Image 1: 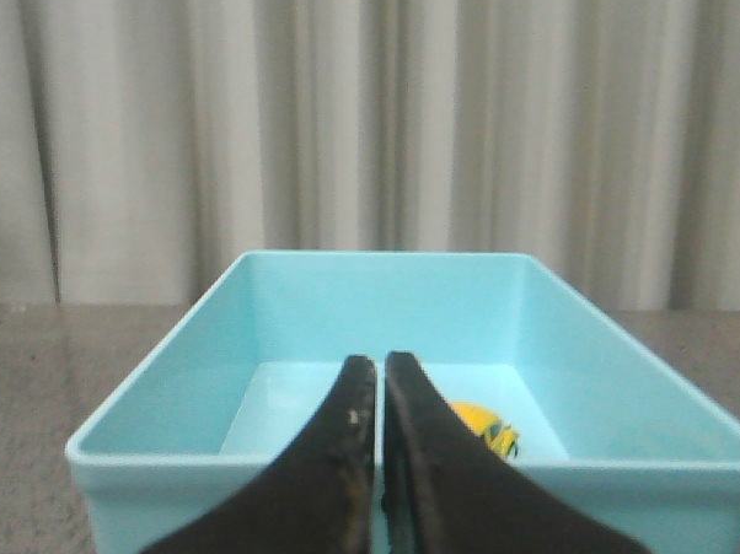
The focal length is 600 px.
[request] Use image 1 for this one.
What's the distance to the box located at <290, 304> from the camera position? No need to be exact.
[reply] 508 millimetres.
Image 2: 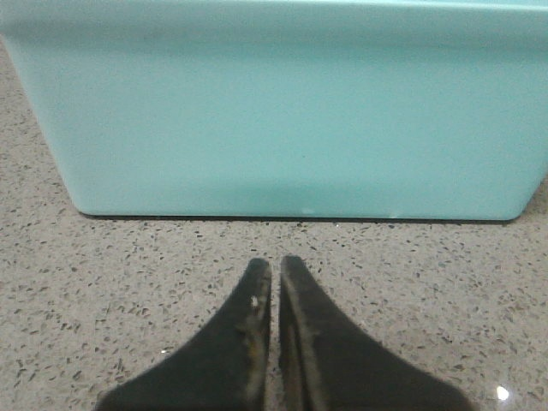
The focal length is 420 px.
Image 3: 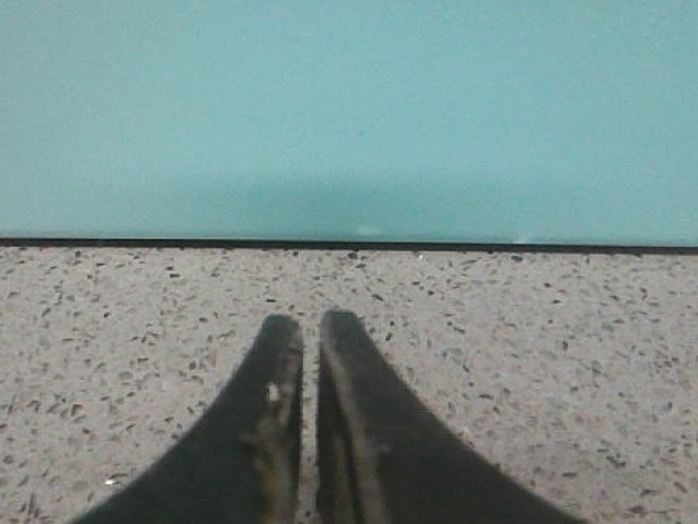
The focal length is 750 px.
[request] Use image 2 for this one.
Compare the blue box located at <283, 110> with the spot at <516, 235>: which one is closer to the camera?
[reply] The blue box located at <283, 110>.
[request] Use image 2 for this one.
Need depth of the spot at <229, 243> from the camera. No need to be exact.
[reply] 197 millimetres.
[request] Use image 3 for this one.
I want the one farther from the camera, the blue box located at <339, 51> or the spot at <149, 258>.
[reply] The spot at <149, 258>.
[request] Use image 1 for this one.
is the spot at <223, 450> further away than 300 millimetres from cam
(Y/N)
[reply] Y.
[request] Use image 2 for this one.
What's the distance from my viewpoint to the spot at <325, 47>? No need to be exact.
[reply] 152 millimetres.
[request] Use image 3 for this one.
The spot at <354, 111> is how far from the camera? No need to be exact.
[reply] 176 millimetres.
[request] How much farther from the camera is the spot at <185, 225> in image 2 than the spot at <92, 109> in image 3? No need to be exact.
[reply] 34 millimetres.
